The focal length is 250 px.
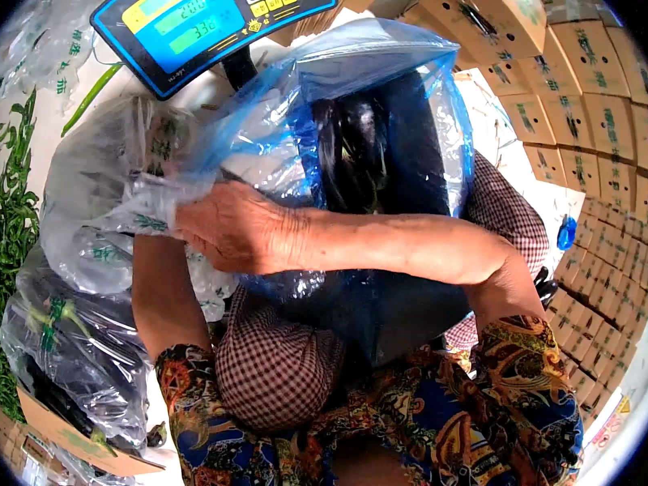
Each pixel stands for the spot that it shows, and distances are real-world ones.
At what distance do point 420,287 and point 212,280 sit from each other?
0.278 m

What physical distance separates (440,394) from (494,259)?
0.142 m

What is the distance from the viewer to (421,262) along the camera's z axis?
203 millimetres

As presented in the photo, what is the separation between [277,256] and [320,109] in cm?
22.5

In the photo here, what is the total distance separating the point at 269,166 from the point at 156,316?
0.205 metres

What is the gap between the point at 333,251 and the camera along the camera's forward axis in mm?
197

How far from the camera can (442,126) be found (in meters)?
0.253

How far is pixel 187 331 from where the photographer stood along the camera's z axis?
232 millimetres

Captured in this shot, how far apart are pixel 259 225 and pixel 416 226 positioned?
132 millimetres

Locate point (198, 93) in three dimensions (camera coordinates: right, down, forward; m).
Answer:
(-0.268, -0.326, 0.416)

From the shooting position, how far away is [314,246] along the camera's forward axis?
7.70 inches

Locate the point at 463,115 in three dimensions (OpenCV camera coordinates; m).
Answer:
(0.199, -0.180, 0.278)

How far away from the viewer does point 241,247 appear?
7.17 inches

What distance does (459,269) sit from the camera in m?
0.201

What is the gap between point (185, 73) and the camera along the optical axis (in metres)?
0.182

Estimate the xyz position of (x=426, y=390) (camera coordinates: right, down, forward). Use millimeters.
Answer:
(107, 151, 207)

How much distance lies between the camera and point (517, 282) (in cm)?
18.0
